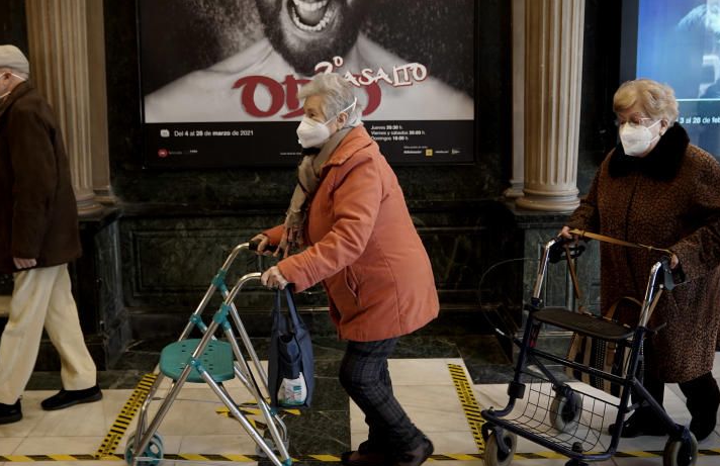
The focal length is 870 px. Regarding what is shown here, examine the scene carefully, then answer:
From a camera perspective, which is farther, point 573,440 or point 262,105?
point 262,105

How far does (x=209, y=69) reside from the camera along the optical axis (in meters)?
5.45

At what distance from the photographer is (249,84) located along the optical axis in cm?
548

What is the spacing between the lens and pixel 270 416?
3.36m

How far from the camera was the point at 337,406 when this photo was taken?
4646 mm

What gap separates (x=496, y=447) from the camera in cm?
386

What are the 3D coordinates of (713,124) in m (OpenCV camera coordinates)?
(2.26, -0.69, 5.57)

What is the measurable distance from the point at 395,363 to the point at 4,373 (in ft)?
7.33

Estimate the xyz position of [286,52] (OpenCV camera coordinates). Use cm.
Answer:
(-47, -115, 546)

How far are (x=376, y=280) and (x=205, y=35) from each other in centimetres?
264

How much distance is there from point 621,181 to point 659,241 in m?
0.32

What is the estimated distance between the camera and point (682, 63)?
18.0 feet

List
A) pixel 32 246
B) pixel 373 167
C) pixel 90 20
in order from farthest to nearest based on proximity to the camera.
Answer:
pixel 90 20 → pixel 32 246 → pixel 373 167

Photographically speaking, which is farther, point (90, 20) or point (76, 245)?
point (90, 20)

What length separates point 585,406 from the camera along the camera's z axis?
4633 millimetres

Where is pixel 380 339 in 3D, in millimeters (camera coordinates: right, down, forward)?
(82, 424, 3474)

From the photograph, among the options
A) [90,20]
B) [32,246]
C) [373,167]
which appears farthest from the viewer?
[90,20]

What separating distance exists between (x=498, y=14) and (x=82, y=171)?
9.07ft

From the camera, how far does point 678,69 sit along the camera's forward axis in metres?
5.49

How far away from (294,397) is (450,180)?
9.03 ft

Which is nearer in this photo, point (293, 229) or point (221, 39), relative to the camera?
point (293, 229)

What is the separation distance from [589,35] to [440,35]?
928 mm

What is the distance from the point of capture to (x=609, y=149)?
551cm
